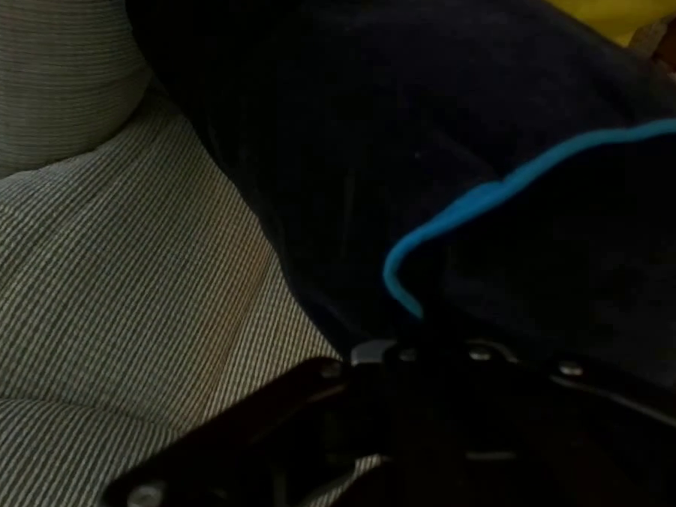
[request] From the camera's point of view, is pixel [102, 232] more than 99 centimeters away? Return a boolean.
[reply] False
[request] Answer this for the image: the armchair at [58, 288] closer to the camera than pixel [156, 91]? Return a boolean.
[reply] True
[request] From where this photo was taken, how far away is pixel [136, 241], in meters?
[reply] 0.424
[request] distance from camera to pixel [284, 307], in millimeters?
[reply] 486
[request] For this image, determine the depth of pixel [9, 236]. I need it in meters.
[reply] 0.372
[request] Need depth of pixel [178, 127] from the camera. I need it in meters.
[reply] 0.500
